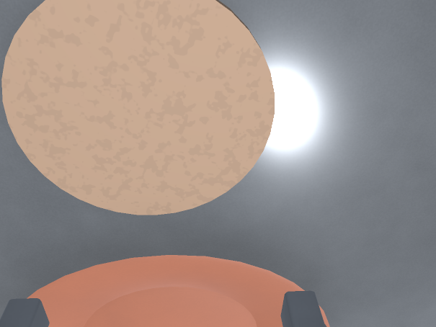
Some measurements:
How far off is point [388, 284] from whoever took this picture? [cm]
22 centimeters
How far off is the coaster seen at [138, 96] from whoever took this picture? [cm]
13 centimeters
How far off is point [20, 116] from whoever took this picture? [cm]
13 centimeters
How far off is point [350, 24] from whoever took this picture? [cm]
13 centimeters
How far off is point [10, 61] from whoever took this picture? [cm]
12 centimeters
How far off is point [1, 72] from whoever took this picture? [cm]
13 centimeters
